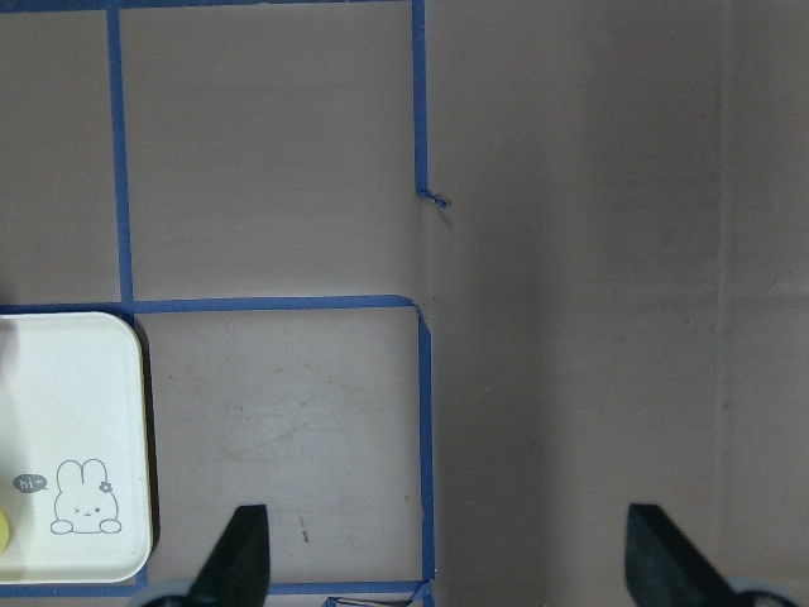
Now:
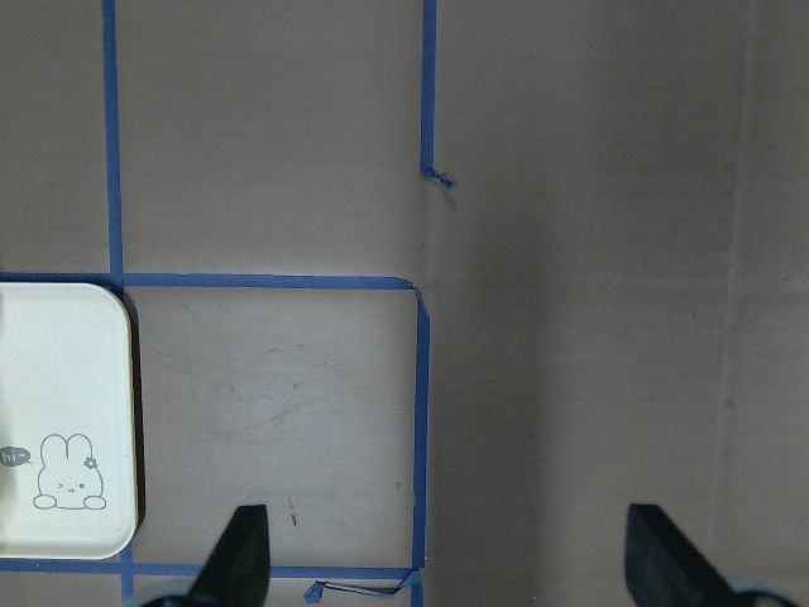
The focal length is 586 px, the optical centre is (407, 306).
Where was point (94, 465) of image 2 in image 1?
[109, 490]
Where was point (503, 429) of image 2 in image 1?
[506, 439]
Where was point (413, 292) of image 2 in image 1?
[414, 309]
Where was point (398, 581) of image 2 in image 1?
[410, 593]
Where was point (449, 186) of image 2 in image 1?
[444, 206]
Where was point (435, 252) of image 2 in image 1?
[433, 269]
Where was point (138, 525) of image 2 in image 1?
[153, 547]
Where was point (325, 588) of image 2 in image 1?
[338, 604]
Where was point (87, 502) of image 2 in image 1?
[103, 526]
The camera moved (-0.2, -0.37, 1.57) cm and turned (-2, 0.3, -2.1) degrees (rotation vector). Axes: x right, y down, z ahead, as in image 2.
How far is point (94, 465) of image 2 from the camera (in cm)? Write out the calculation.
Match in image 1: (109, 490)
Lens distortion: small
Corrected for the turn = (109, 490) rotated by (2, -0.3, 2.1) degrees = (102, 457)
Shift in x = 102 - 94 = 8 px, too small to triangulate
Depth ~ 47.3 cm
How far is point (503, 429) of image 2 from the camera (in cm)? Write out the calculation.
Match in image 1: (506, 439)
Lens distortion: small
Corrected for the turn = (506, 439) rotated by (2, -0.3, 2.1) degrees = (498, 421)
Shift in y = 421 - 429 = -8 px, too small to triangulate
Depth ~ 47.1 cm
